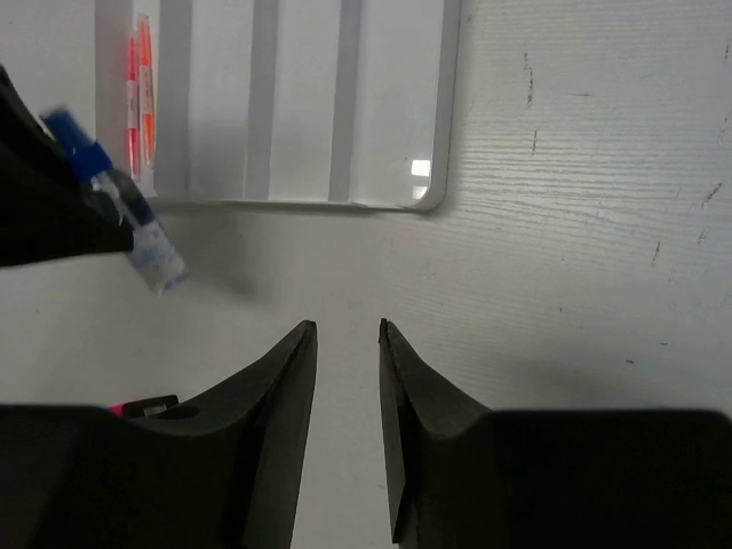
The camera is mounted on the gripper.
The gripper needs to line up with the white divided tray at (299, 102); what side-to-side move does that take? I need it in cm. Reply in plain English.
About 5.2 centimetres left.
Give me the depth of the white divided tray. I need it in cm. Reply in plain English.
Maybe 37.5 centimetres.
